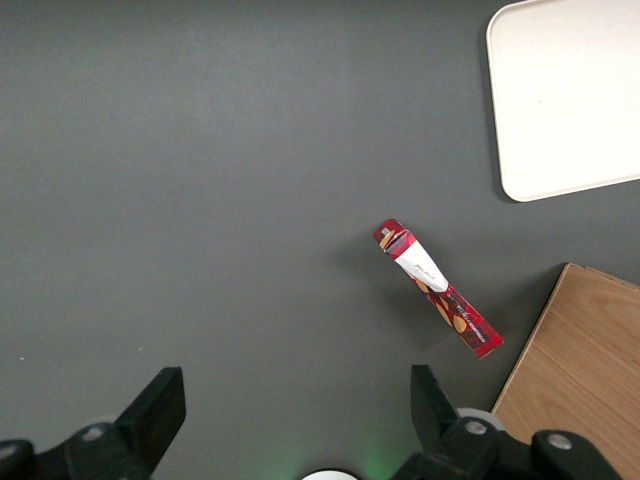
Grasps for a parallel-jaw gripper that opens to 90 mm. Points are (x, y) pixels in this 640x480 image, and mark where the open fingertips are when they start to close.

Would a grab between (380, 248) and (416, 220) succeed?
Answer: No

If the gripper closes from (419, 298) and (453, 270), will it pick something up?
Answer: Yes

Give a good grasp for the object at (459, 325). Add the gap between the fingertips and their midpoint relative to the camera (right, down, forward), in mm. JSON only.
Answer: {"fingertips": [[426, 299], [454, 277]], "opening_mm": 47, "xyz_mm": [160, 59, 527]}

